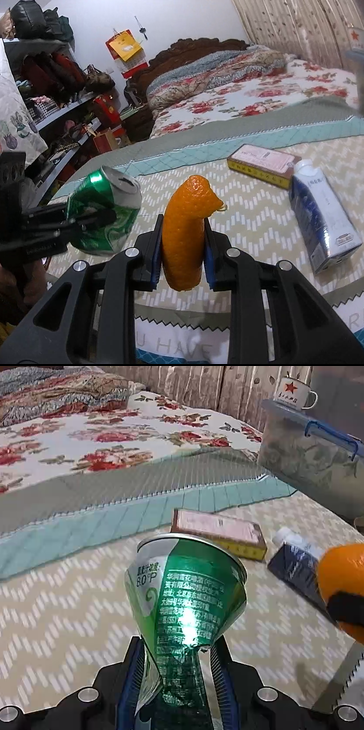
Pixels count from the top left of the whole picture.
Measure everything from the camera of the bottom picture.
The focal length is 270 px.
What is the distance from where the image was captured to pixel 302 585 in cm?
29.6

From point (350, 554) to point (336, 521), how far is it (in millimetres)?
441

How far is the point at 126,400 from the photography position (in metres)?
1.392

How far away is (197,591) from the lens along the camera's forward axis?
9.9cm

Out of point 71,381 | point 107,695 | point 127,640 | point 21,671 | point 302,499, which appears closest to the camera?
point 107,695

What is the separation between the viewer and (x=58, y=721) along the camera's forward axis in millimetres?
57

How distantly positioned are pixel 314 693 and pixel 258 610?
4.13 inches

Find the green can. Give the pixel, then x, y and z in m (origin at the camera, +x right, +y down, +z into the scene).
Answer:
(185, 610), at (0.001, 0.023, 0.095)

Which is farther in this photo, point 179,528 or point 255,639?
point 179,528

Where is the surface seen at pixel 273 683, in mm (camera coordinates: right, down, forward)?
(81, 116, 204)

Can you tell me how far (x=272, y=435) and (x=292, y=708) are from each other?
31.04 inches

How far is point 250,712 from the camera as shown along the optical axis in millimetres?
68

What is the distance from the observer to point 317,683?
208 mm

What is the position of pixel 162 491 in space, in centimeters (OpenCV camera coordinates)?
(-3.3, -9.8, 45.9)

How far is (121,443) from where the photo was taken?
0.863m

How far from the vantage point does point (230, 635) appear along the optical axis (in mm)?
237

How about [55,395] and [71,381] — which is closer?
[55,395]

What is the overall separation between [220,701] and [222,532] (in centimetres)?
26.5
